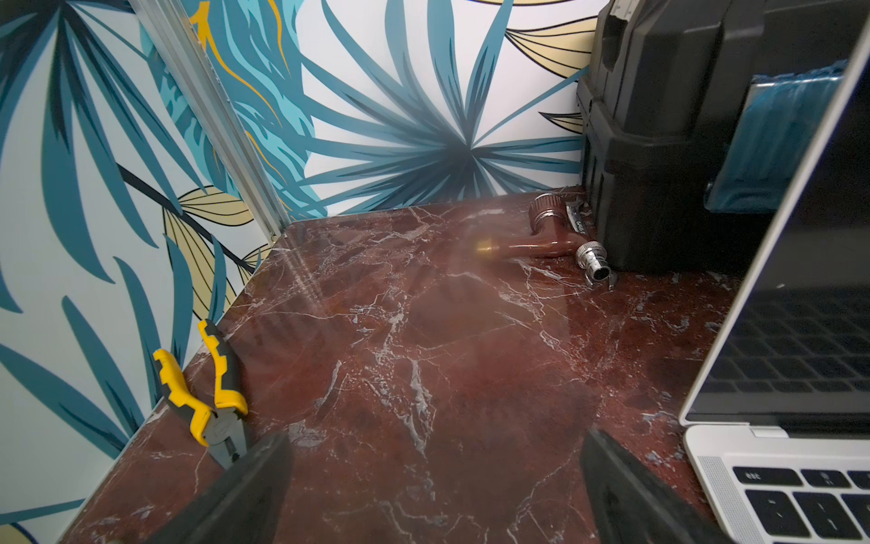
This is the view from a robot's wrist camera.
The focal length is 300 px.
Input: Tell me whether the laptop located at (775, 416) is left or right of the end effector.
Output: Should be right.
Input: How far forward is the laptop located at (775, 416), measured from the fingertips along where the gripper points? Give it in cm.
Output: Approximately 4.9 centimetres.
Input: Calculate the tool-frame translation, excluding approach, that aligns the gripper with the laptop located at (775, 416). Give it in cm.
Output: It's 18.2 centimetres right and 5.0 centimetres down.
